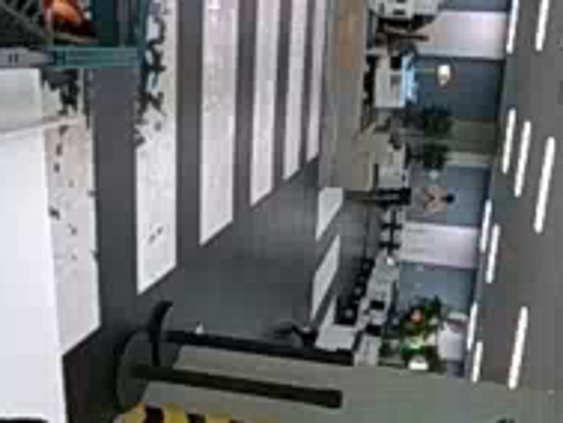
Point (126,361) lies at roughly 256.6 cm from the camera.
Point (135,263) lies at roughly 266.4 cm from the camera.
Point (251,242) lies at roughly 444.3 cm from the camera.
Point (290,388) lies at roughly 248.7 cm from the camera.
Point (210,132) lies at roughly 335.3 cm from the camera.
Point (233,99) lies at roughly 370.1 cm from the camera.
